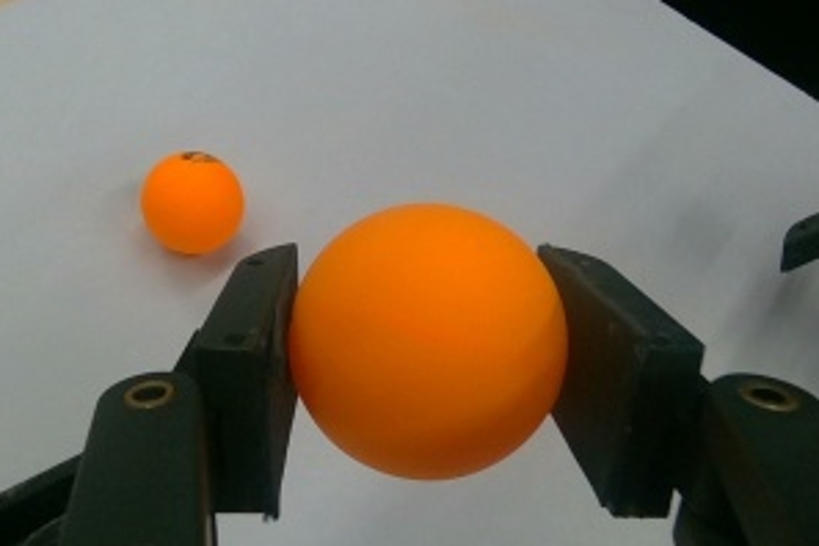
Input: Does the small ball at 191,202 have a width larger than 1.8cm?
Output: Yep.
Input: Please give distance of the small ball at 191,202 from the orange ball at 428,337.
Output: Measured point to point, the small ball at 191,202 and the orange ball at 428,337 are 16.6cm apart.
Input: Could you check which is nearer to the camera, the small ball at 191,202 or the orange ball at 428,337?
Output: Comparing the small ball at 191,202 with the orange ball at 428,337, the nearer to the camera is the orange ball.
